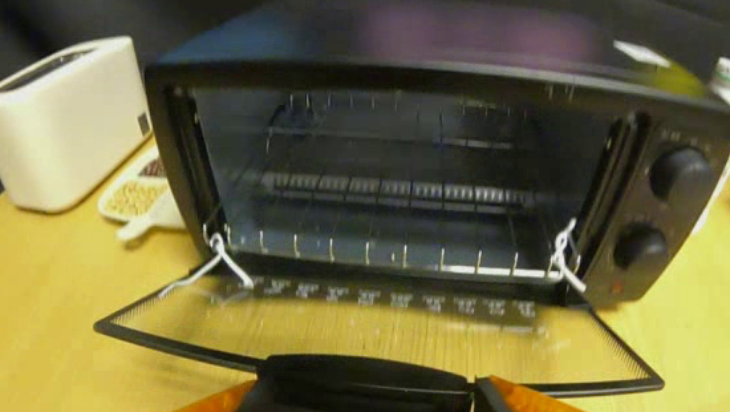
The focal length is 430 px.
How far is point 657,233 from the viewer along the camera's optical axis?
226mm

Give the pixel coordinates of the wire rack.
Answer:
(396, 192)

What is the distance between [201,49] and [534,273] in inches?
10.02

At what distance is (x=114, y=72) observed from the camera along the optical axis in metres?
0.401

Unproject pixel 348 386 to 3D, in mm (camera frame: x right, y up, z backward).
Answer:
(-6, -70, -136)

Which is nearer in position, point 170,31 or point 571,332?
point 571,332

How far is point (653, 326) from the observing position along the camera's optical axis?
0.884 ft

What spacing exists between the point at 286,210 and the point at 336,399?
20.7 centimetres

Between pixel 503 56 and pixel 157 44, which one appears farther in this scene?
pixel 157 44

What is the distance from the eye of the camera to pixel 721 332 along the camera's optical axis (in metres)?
0.250

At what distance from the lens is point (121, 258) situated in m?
0.336

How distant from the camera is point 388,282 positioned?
0.315 meters

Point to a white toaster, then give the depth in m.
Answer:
[64, 124], 0.345 m

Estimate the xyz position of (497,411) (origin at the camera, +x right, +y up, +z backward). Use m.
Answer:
(0.039, -0.070, -0.112)

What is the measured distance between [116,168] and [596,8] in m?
0.715

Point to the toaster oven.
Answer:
(437,150)

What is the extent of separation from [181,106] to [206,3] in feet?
1.474

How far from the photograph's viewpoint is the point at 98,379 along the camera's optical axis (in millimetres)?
238

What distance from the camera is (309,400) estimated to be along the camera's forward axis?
0.458 feet

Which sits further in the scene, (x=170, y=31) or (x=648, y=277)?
(x=170, y=31)
